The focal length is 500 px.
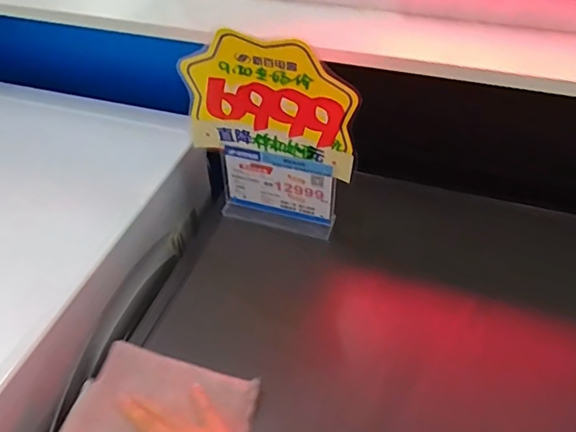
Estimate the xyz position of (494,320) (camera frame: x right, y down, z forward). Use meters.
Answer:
(0.231, 0.117, 0.562)

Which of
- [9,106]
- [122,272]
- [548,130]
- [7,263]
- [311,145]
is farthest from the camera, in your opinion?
[7,263]

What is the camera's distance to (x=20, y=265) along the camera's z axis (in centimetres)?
119.6

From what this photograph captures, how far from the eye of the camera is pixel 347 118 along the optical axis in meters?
0.539

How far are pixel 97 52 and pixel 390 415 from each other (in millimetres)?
1088

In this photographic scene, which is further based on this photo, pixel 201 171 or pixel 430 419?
pixel 201 171

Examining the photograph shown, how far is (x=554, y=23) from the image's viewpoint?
2.018 feet

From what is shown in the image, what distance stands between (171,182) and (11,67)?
0.727 meters

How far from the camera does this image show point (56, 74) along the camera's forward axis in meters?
1.263

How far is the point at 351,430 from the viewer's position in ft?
1.556

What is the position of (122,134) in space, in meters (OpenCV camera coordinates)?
(-0.397, -0.194, 1.205)

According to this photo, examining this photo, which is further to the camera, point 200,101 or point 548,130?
point 548,130

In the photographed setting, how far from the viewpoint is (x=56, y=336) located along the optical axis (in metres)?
0.526

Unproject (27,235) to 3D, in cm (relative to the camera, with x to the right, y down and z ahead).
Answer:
(-60.5, 4.5, 117.0)

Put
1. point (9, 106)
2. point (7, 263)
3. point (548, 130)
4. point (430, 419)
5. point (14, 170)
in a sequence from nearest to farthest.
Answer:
point (430, 419), point (548, 130), point (9, 106), point (14, 170), point (7, 263)

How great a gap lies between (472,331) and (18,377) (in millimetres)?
471

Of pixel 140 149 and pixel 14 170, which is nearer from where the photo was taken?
pixel 14 170

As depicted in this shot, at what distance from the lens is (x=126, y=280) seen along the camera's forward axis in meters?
0.659

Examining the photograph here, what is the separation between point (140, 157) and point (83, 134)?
15.9 cm

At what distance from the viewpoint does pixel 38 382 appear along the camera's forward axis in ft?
1.682

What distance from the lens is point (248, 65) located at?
1.719 ft

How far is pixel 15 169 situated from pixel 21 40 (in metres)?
0.295

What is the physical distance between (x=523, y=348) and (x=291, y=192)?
32.1cm
